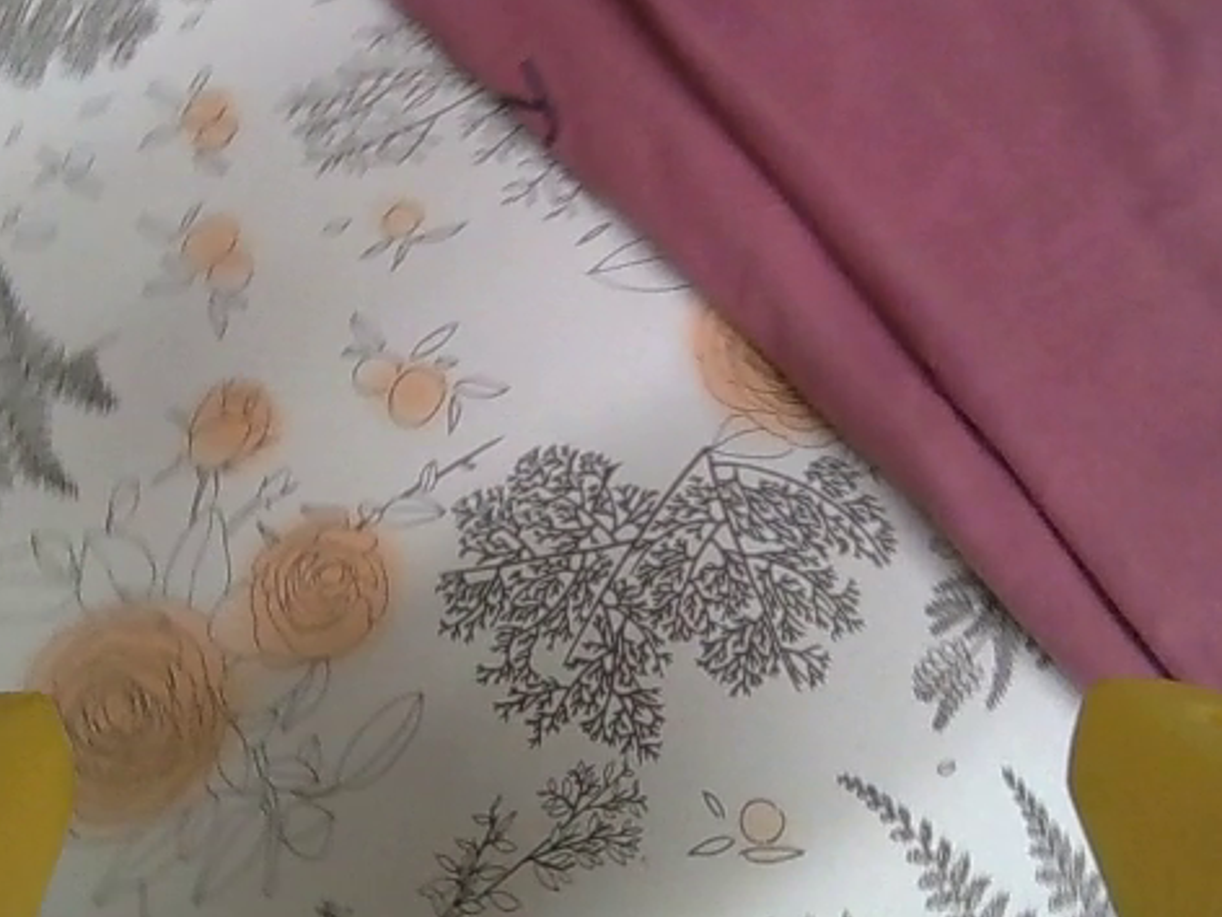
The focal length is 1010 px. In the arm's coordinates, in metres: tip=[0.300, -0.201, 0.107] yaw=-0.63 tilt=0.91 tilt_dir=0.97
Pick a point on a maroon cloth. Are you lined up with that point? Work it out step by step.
Maroon cloth: pixel (979, 117)
Going straight down, the gripper lands at: (587, 794)
Error right in the picture ≈ 0.092 m
Error up in the picture ≈ 0.139 m
Picture right, in the arm's axes = (cos(yaw), sin(yaw)) = (cos(-0.63), sin(-0.63)) = (0.808, -0.589)
Picture up, in the arm's axes = (-sin(yaw), cos(yaw)) = (0.589, 0.808)
Move = error right · picture right + error up · picture up = 0.092 · (0.808, -0.589) + 0.139 · (0.589, 0.808) = (0.156, 0.058) m
New position = tip + move = (0.300, -0.201) + (0.156, 0.058) = (0.456, -0.143) m
Length of the move = √(0.156² + 0.058²) = 0.166 m
Lined up (within 0.02 m)? 0.166 ≥ 0.02, so no
